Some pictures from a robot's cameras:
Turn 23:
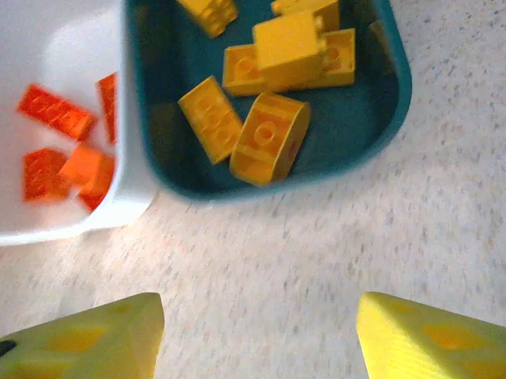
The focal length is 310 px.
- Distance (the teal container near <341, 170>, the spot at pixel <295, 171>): 72 millimetres
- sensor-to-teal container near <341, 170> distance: 163 millimetres
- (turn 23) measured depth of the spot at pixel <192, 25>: 282 millimetres
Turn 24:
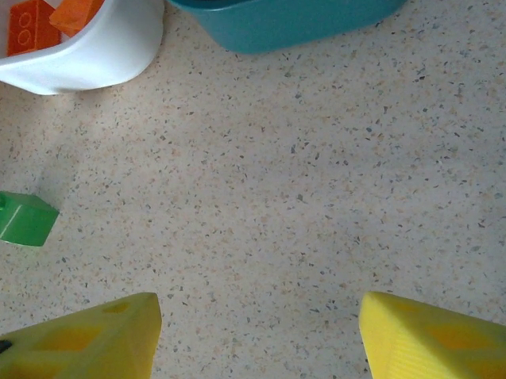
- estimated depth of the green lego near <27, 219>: 233 millimetres
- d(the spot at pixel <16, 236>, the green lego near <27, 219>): 15 millimetres
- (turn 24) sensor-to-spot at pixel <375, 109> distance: 191 millimetres
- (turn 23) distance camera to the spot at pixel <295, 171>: 233 millimetres
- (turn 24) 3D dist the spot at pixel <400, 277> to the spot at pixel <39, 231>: 259 millimetres
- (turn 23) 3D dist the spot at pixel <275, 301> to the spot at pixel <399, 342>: 168 millimetres
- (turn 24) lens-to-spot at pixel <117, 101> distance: 249 millimetres
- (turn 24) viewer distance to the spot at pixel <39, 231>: 241 millimetres
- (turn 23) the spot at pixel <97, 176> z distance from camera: 244 millimetres
